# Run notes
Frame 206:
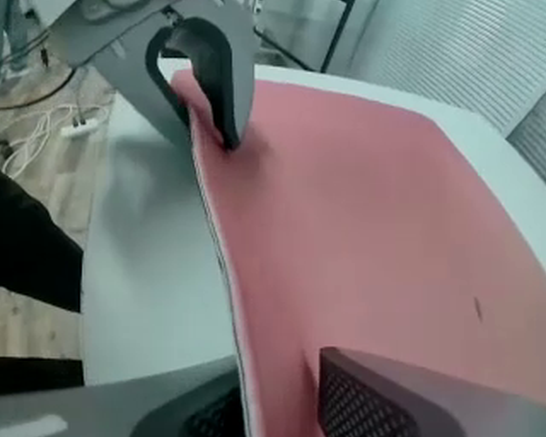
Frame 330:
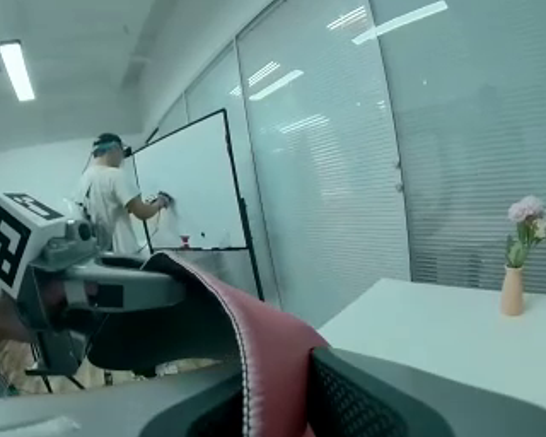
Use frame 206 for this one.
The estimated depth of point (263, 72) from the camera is 338 mm.
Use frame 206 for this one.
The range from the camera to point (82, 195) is 1033 mm.
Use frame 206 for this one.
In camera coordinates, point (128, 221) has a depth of 164 mm.
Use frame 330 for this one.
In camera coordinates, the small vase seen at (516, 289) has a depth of 481 mm.
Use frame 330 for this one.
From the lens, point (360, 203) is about 1333 mm away.
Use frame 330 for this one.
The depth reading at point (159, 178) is 2194 mm.
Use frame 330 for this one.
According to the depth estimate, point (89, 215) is 1458 mm from the camera.
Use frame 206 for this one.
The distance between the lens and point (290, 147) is 209 mm.
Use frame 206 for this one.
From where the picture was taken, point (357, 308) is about 140 mm away.
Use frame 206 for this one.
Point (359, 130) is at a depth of 257 mm.
